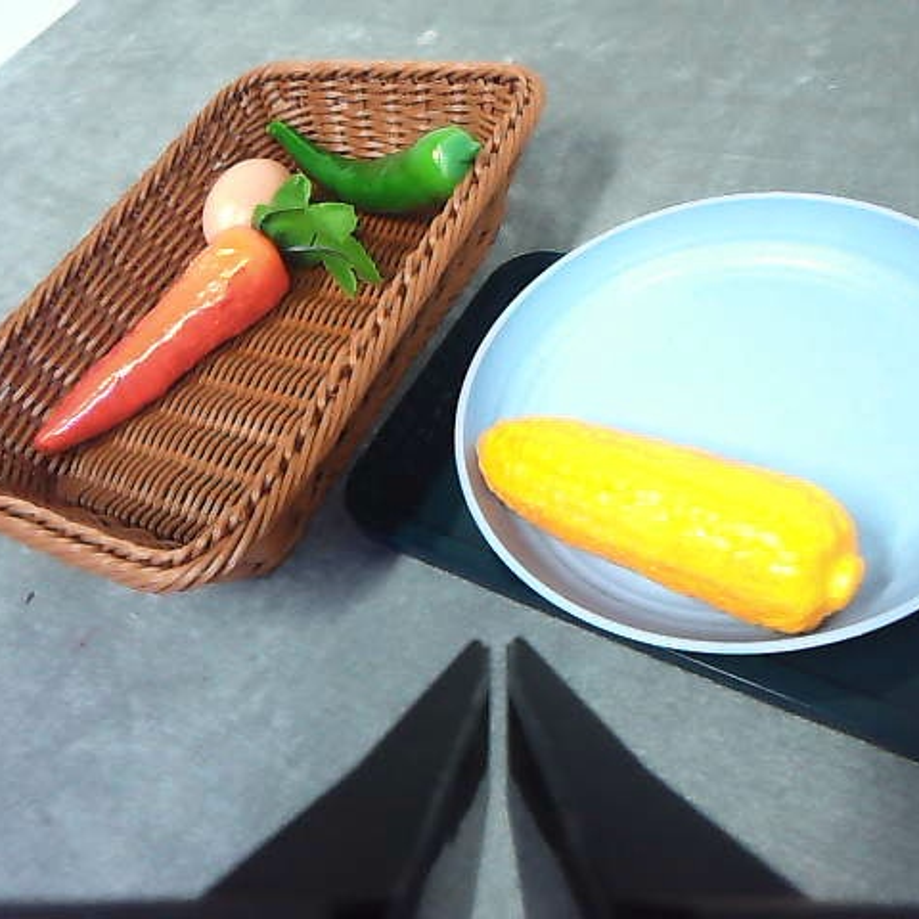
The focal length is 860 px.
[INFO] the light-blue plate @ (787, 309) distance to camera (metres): 0.340
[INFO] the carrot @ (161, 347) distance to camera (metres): 0.386
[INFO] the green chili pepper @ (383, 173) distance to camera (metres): 0.406
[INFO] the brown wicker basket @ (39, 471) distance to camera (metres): 0.384
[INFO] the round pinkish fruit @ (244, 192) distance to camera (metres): 0.420
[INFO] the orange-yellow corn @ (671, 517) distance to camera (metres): 0.259
